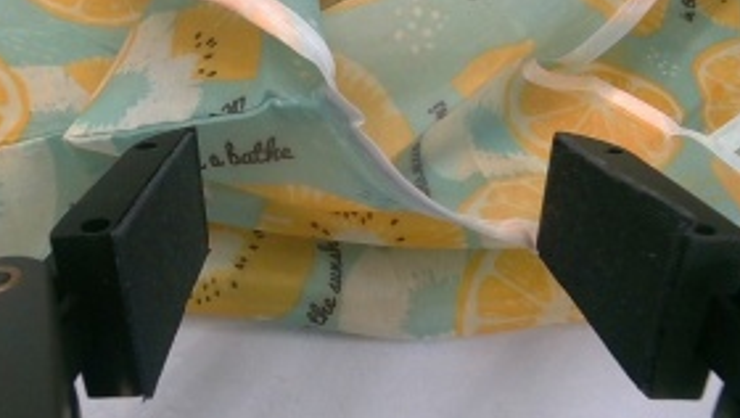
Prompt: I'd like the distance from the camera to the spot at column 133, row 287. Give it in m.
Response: 0.073 m

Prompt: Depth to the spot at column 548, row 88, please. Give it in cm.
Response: 15.6 cm

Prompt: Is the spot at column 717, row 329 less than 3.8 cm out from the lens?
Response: No

